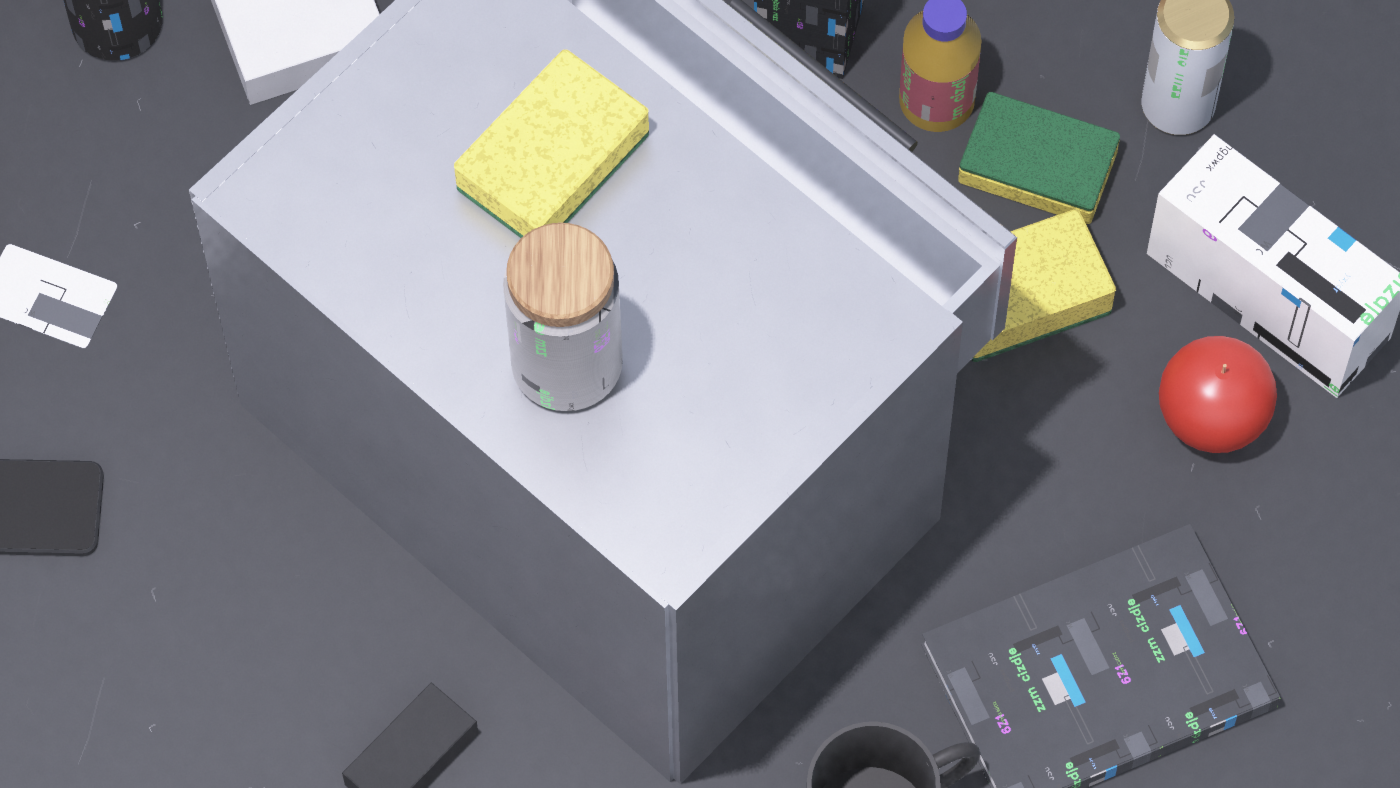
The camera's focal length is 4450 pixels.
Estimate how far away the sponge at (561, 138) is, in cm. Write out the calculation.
Actual size ≈ 11.4 cm
Edges: (491, 214), (613, 83)
Size in the image = √((613 - 491)² + (214 - 83)²) = 179 px
Distance = focal length · actual size / size in the image = 4450 · 11.4 / 179 = 283.4 cm
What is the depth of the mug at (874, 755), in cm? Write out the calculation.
Actual size ≈ 10.7 cm
Edges: (815, 755), (979, 755)
Size in the image = 979 - 815 = 164 px
Distance = focal length · actual size / size in the image = 4450 · 10.7 / 164 = 290.3 cm
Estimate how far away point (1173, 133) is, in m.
3.156
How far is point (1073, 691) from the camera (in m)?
2.969
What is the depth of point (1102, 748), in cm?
295.2
